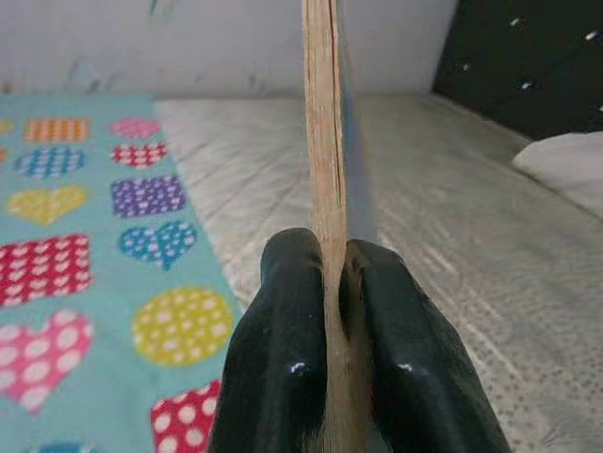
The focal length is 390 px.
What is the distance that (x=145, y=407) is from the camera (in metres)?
0.42

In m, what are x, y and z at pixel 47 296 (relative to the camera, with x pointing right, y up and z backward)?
(-0.357, -0.098, -0.529)

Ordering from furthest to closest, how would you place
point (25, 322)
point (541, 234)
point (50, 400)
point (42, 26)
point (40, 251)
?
point (42, 26) → point (541, 234) → point (40, 251) → point (25, 322) → point (50, 400)

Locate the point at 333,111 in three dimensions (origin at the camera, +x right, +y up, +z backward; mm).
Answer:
(7, 30, -101)

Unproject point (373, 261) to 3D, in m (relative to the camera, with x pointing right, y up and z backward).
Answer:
(0.014, -0.007, -0.078)

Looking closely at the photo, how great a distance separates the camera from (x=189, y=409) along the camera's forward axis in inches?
16.95

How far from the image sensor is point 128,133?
96.4 centimetres

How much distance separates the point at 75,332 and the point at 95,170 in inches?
16.95

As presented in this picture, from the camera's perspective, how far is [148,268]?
60.0 cm

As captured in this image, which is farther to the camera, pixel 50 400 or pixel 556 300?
pixel 556 300

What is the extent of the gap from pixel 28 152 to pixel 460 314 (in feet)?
2.99

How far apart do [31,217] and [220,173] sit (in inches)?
14.59

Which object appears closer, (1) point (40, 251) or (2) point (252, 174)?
(1) point (40, 251)

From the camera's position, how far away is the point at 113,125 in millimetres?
988

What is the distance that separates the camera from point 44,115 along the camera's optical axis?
963 millimetres

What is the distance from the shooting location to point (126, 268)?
59.3cm

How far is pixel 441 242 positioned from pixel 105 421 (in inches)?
24.71

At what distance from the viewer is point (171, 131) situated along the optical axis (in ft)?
3.33

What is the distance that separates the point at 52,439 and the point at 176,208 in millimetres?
431

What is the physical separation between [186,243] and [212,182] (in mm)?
219

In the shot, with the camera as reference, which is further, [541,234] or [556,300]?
[541,234]

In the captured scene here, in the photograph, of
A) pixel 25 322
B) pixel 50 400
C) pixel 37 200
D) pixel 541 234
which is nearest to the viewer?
pixel 50 400

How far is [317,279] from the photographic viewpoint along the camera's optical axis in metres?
0.07
